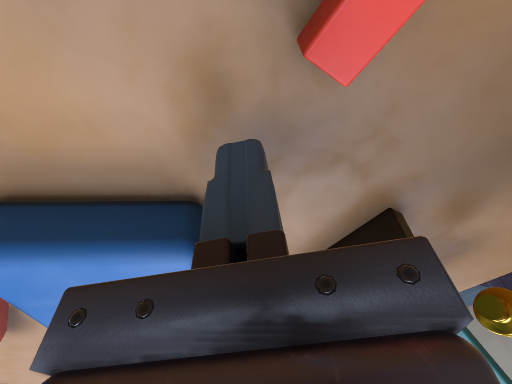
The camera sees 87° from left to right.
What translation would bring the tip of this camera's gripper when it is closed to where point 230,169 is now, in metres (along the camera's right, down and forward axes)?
(-0.006, 0.001, -0.026)

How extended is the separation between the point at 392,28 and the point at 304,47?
1.29 inches

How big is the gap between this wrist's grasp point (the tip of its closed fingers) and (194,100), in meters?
0.049

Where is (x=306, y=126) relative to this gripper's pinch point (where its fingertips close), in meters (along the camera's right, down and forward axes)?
(0.034, -0.029, 0.027)

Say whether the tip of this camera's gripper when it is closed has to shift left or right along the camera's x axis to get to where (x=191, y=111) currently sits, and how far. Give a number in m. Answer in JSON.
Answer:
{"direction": "left", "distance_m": 0.031}

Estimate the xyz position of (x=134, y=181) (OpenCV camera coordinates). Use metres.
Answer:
(-0.082, -0.007, 0.182)

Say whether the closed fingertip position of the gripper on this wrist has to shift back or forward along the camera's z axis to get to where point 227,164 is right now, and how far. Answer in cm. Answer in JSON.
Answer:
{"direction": "back", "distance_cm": 2.4}

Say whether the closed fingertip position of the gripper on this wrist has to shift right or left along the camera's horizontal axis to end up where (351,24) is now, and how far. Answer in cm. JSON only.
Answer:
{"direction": "right", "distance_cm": 3.9}

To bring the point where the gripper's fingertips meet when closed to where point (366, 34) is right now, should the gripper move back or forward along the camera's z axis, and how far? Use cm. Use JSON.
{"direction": "back", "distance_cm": 2.8}

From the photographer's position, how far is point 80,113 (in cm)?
14.5

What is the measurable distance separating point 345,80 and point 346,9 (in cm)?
2.6

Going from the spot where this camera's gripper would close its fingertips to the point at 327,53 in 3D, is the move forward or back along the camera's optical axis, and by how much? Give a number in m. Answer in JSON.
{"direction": "back", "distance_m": 0.024}

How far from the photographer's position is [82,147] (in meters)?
0.161

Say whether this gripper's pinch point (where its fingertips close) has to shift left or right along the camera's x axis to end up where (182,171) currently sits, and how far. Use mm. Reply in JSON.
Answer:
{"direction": "left", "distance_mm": 44}

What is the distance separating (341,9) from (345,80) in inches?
1.06

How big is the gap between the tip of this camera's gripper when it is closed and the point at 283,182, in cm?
6.4

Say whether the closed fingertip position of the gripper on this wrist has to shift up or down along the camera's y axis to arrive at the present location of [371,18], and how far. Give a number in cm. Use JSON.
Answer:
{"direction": "up", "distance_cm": 5.4}

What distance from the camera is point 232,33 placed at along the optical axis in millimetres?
121

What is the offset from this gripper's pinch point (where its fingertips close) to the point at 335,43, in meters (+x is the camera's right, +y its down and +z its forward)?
(0.035, -0.048, -0.026)

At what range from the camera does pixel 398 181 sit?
0.640ft
